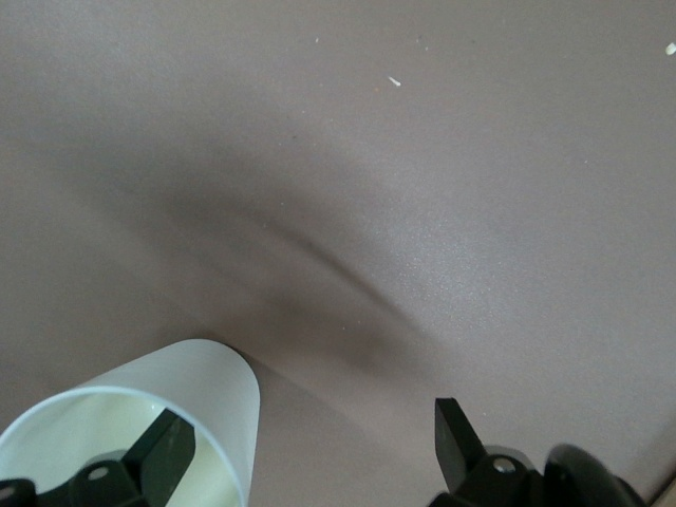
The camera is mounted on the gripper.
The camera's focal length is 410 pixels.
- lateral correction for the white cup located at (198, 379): left
